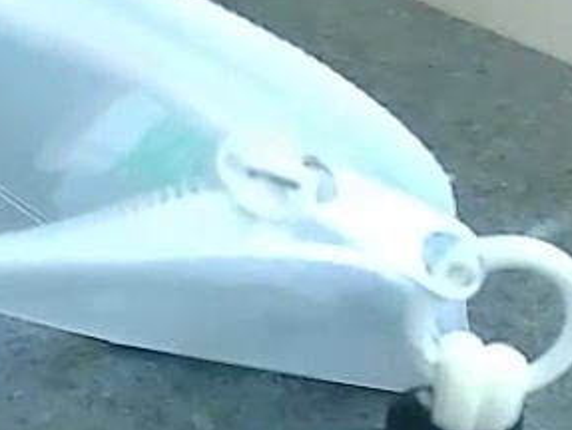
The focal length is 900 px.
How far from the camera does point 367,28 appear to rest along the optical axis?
1.766ft

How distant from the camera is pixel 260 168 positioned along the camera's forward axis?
0.100 meters

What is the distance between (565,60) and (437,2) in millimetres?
103

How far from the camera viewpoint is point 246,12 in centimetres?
55.6

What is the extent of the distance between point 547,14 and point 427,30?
2.75 inches

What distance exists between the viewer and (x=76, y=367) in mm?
304

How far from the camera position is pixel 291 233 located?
99 millimetres

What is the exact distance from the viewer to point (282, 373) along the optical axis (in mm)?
297

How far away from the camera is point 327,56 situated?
50.5 centimetres

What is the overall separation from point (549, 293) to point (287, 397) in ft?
0.360

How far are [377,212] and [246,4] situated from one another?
0.483 meters

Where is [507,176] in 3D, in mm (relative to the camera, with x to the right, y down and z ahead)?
(100, -18, 402)

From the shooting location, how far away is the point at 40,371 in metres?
0.303

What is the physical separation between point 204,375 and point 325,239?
0.690 feet

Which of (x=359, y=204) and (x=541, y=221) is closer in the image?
(x=359, y=204)

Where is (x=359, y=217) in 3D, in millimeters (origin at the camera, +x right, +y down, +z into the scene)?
(8, 0, 99)

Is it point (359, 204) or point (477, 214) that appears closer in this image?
point (359, 204)

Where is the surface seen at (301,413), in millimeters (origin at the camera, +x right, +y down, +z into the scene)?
(5, 63, 283)

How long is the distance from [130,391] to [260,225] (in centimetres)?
20.9

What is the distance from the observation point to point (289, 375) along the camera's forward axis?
29.0 centimetres
